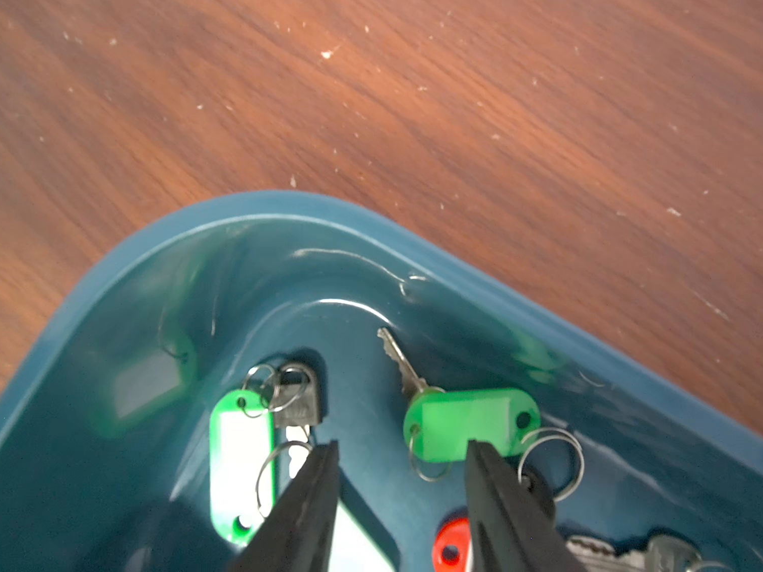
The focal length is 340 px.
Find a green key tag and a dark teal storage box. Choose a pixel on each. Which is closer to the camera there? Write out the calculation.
Green key tag: pixel (489, 415), depth ≈ 12.1 cm
Dark teal storage box: pixel (106, 453), depth ≈ 9.2 cm
Comparison: 9.2 < 12.1
Closer: dark teal storage box
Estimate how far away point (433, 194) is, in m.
0.14
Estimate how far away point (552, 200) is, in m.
0.14
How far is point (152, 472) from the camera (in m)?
0.11
